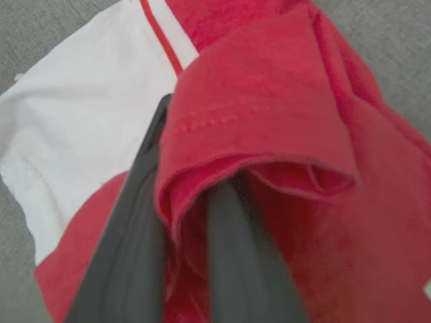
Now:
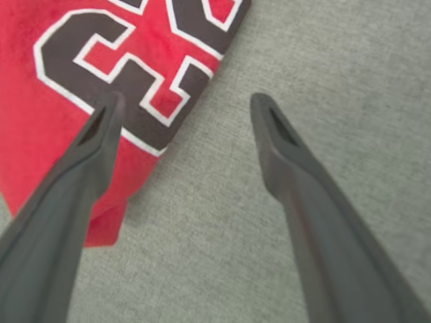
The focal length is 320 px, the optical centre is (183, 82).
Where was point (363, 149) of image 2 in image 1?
out of view
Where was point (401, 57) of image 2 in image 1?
out of view
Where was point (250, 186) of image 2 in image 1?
out of view
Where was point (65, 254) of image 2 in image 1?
on the gripper
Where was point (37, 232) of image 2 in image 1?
on the gripper
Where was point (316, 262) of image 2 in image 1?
on the gripper
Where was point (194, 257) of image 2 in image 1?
out of view
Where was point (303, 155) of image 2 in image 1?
on the gripper
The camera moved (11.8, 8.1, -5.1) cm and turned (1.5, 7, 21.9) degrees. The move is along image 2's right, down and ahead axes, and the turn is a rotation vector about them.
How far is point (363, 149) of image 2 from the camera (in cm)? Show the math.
In image 1: out of view, so can't triangulate
Depth by eye ≈ 13.6 cm
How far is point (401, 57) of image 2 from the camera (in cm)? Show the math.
In image 1: out of view, so can't triangulate
Depth by eye ≈ 13.7 cm
